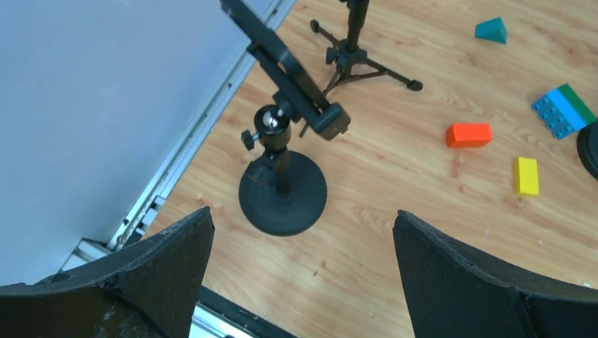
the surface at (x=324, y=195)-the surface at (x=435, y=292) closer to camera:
The surface at (x=435, y=292).
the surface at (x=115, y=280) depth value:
7 cm.
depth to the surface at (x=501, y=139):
46 cm.
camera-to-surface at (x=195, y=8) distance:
41 cm.
